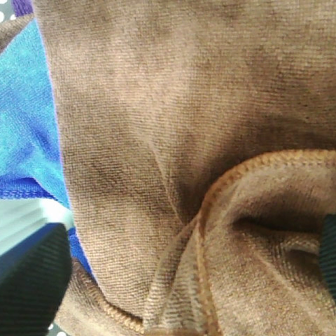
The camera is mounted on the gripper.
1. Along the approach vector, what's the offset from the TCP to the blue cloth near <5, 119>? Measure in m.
0.071 m
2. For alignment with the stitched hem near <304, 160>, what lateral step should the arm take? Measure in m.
0.040 m right
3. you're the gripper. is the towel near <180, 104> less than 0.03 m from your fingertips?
no
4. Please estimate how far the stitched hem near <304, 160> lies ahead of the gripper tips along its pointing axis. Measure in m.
0.011 m
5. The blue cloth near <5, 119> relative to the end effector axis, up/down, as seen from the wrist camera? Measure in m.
0.026 m up
